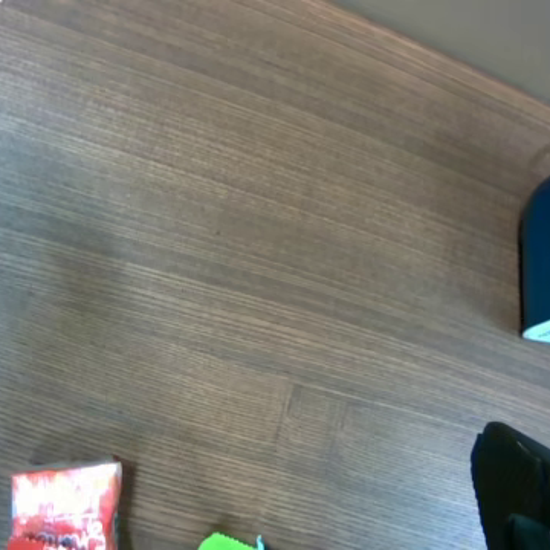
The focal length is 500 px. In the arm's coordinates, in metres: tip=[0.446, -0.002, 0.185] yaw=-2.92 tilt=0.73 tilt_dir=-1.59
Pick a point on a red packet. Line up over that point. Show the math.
Red packet: at (66, 498)
Where the gripper would land: (150, 418)
Error right in the image ≈ -0.040 m
Error up in the image ≈ -0.036 m
Image right, in the arm's axes = (cos(yaw), sin(yaw)) = (cos(-2.92), sin(-2.92)) = (-0.976, -0.220)
Image up, in the arm's axes = (-sin(yaw), cos(yaw)) = (0.220, -0.976)
Move = error right · image right + error up · image up = -0.040 · (-0.976, -0.220) + (-0.036) · (0.220, -0.976) = (0.031, 0.044) m
Target = tip + move = (0.446, -0.002) + (0.031, 0.044) = (0.477, 0.042) m
Distance to move = √(0.031² + 0.044²) = 0.054 m
Already lined up (within 0.02 m)? 0.054 ≥ 0.02, so no
